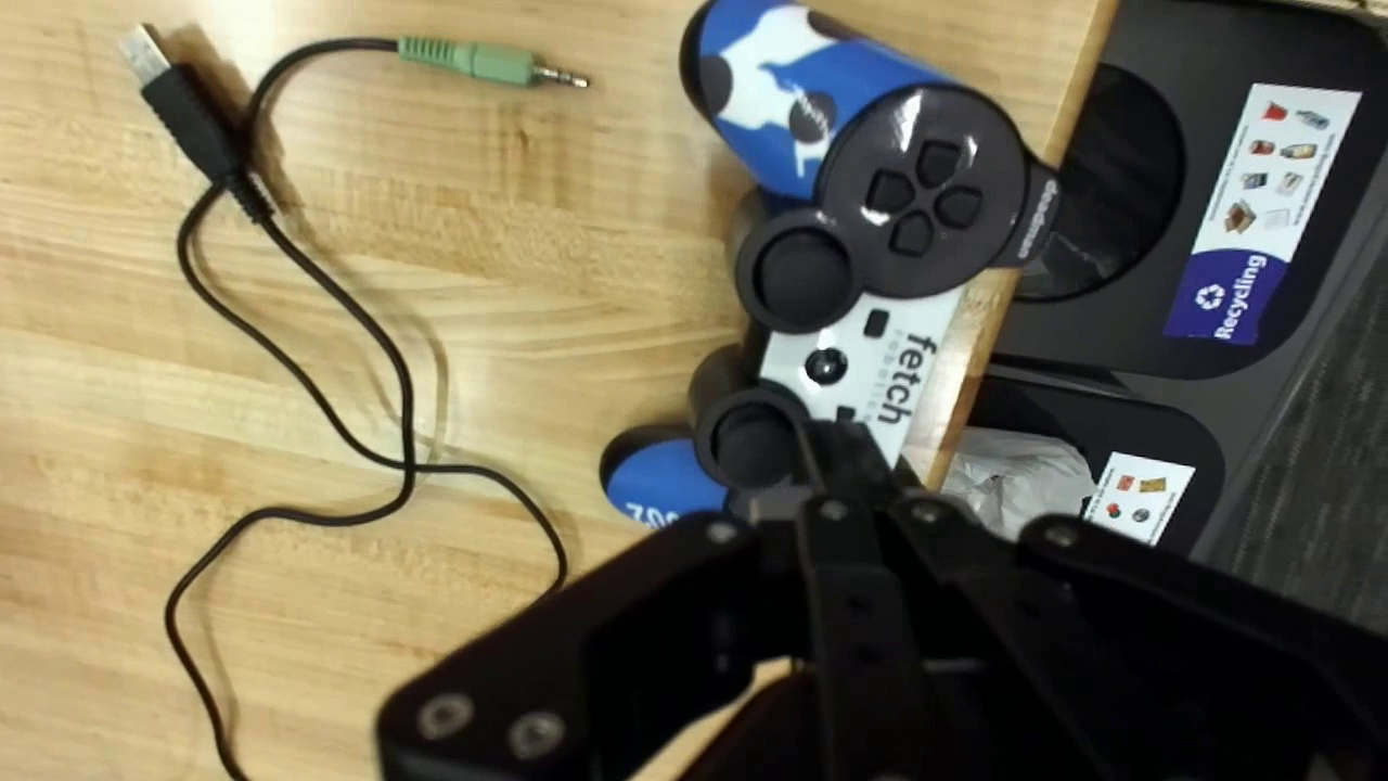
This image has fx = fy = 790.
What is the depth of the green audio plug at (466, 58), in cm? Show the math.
True span ≈ 5.1 cm
Opposite edges: (396, 47), (587, 79)
Span in the image = √((587 - 396)² + (79 - 47)²) = 194 px
Depth = focal length × true span / span in the image = 790 × 5.1 / 194 = 20.8 cm
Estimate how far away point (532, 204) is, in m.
0.233
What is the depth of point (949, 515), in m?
0.126
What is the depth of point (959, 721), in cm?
8.5
